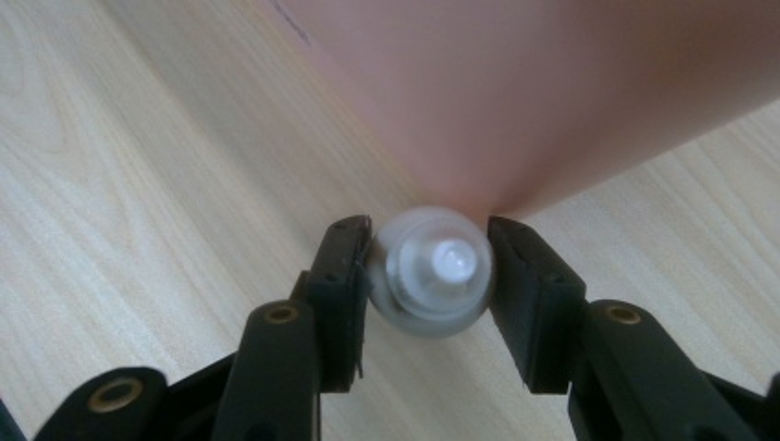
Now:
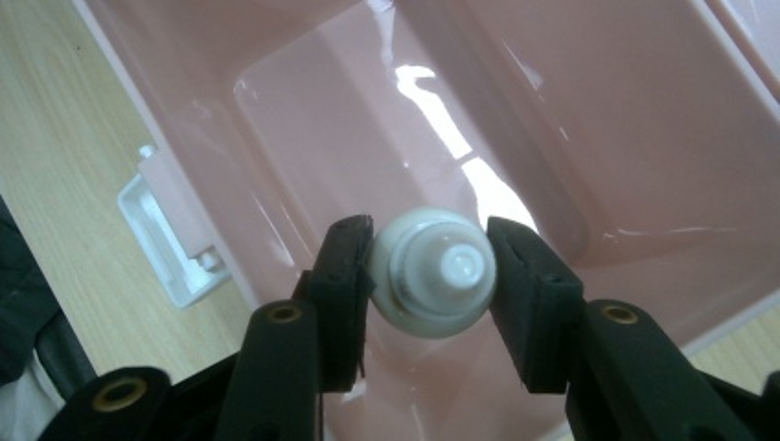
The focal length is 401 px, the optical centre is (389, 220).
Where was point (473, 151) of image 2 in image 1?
out of view
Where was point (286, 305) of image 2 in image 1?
on the gripper
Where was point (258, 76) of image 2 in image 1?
out of view
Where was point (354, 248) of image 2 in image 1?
on the gripper
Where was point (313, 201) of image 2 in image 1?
[291, 22]
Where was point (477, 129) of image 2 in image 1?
out of view
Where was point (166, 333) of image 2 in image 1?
[75, 255]
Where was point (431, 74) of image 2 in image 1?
out of view
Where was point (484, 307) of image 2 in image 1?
on the gripper
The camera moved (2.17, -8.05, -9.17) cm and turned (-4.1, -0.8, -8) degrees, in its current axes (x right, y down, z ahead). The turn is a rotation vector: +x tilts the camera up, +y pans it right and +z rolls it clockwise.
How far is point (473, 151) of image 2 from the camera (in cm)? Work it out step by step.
Match in image 1: out of view, so can't triangulate
Depth ≈ 24.2 cm
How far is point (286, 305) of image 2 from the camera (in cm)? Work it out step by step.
Match in image 1: it moves with the camera, so can't triangulate
Depth ≈ 7.1 cm
